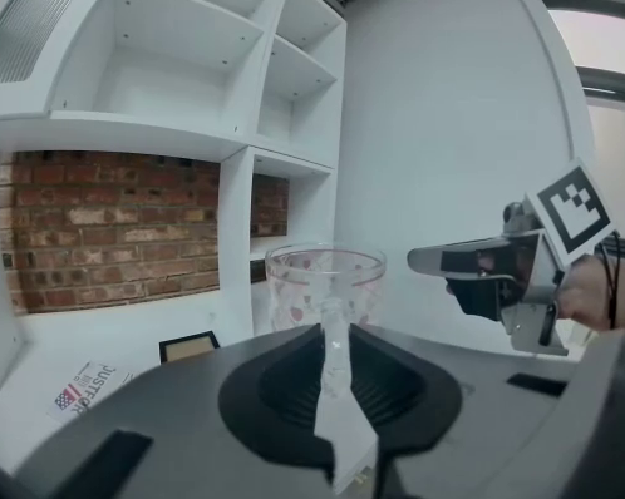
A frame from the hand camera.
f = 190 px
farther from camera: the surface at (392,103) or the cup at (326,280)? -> The surface at (392,103).
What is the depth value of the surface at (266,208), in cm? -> 78.4 centimeters.
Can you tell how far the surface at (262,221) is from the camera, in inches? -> 30.9 inches.
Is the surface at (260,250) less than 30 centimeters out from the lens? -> No.
